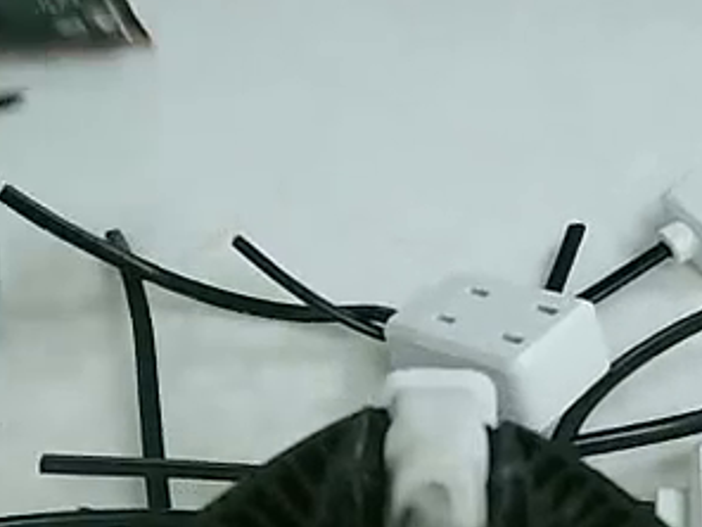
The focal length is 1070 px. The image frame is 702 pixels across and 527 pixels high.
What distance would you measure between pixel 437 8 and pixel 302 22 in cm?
5.3

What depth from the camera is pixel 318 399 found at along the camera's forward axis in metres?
0.279

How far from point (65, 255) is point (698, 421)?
0.194 m

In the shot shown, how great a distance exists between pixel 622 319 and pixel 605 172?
0.064m

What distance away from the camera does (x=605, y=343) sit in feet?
0.912

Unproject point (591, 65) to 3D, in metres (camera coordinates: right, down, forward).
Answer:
(0.085, -0.070, 0.372)

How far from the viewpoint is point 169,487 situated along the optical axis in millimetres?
266

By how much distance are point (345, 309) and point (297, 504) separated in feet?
0.599

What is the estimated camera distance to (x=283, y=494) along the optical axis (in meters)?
0.113

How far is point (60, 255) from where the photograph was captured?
1.106 feet

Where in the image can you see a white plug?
(442, 416)

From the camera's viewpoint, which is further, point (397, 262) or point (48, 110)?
point (48, 110)

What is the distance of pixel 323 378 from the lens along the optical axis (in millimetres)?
285

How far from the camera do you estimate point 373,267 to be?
313mm

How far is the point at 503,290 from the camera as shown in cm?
26.5

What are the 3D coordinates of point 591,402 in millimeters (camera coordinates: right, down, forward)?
(59, 34, 256)

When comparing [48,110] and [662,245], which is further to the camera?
[48,110]
